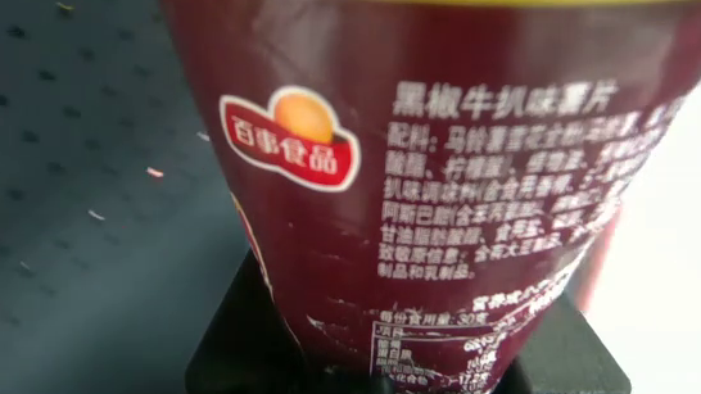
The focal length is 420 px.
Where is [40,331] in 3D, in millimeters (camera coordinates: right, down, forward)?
(-184, 80, 245)

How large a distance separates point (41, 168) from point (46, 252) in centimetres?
5.3

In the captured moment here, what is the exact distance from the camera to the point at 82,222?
10.19 inches

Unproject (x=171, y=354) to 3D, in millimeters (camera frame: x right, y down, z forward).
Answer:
(-108, 95, 249)

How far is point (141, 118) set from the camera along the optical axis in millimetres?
260

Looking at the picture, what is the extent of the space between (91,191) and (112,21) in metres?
0.10

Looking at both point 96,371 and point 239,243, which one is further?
point 239,243

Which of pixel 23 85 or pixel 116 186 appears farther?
pixel 116 186

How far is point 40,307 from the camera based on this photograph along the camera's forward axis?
0.25 metres

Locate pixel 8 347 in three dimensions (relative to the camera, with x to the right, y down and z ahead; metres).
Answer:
(-0.197, 0.087, 0.237)

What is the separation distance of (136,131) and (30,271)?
0.336 ft

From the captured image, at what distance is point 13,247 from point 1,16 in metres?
0.12

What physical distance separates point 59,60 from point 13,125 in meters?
0.04

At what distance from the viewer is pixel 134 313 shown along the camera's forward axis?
0.849 ft

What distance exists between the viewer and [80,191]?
0.25 meters

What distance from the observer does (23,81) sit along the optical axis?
0.686ft

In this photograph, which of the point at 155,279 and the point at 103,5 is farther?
the point at 155,279

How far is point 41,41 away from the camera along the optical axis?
0.683 feet

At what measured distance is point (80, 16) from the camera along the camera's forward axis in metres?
0.21

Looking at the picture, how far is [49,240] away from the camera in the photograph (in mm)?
246

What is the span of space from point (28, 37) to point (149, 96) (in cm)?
6.6
